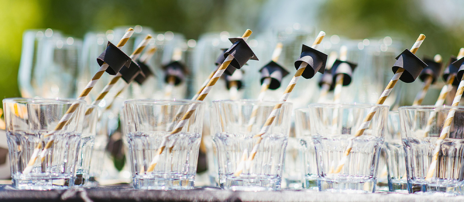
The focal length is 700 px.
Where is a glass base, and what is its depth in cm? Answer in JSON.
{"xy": [163, 182], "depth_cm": 72.1}
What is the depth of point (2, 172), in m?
0.857
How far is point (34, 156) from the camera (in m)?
0.715
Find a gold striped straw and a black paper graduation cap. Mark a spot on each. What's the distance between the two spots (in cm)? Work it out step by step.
Gold striped straw: at (75, 104), depth ≈ 72.3 cm
Black paper graduation cap: at (239, 53), depth ≈ 73.8 cm
Offset in the image plane ≈ 17.9 cm
Depth offset = 73.8 - 72.3 = 1.5 cm
Straight-line distance = √(offset in the image plane² + depth offset²) = √(17.9² + 1.5²) = 18.0 cm
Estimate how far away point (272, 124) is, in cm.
72.6
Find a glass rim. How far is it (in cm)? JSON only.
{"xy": [42, 100], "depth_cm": 73.4}
